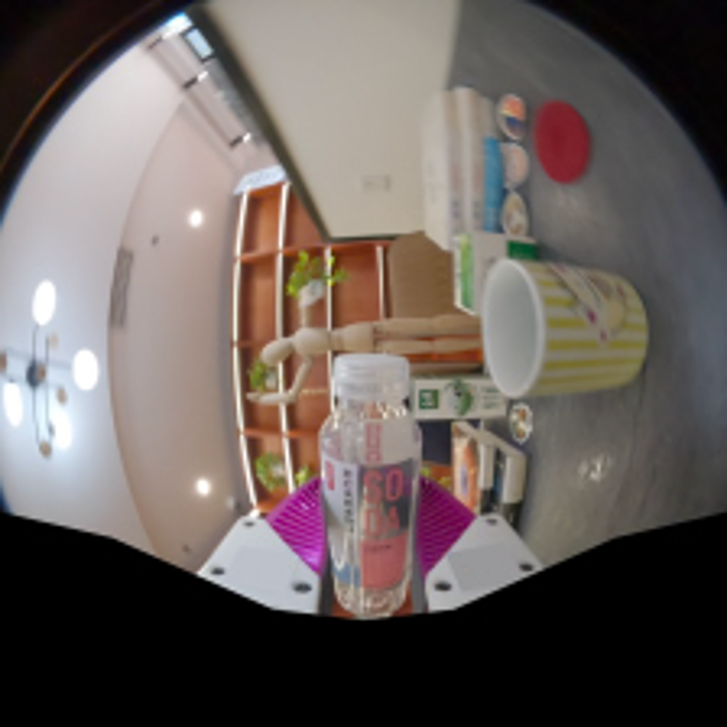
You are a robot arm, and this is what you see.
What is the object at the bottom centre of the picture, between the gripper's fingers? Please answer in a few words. A clear plastic bottle
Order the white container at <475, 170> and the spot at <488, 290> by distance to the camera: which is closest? The spot at <488, 290>
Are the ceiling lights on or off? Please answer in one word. On
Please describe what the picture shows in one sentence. A sideways fisheye view shows a gripper with purple fingers at a clear bottle, with a striped cup, a wooden mannequin, a red disc and various packages on a grey surface, and shelves with plants in the background.
